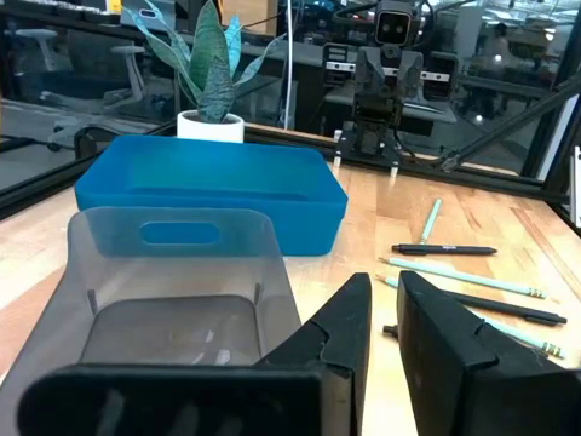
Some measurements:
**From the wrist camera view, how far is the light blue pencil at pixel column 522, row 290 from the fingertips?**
Something like 0.378 meters.

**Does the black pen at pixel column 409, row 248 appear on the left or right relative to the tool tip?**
Right!

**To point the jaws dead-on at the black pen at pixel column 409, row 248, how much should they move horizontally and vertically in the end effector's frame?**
You'd move 0.061 meters to the right and 0.137 meters down.

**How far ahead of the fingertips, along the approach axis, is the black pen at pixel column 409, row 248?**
About 0.337 meters along the axis.

